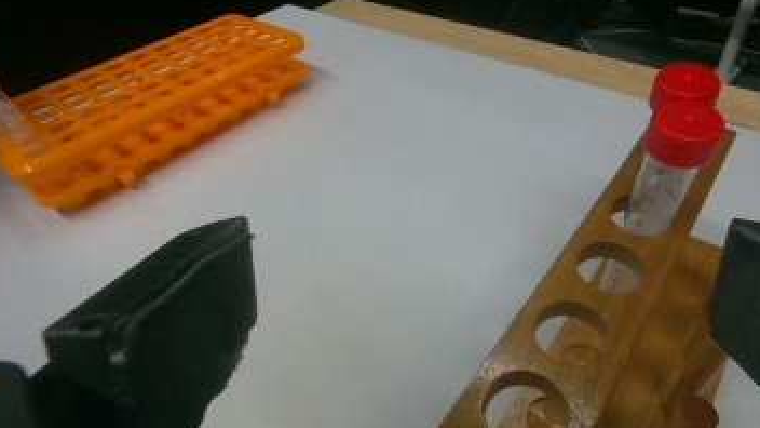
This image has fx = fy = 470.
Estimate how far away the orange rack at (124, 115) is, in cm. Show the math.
Actual span ≈ 23.4 cm
Edges: (5, 170), (300, 42)
Span in pixels = √((300 - 5)² + (170 - 42)²) = 322 px
Depth = focal length · actual span / span in pixels = 470 · 23.4 / 322 = 34.2 cm
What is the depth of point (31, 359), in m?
0.252
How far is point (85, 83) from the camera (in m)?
0.390
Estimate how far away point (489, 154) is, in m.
0.352
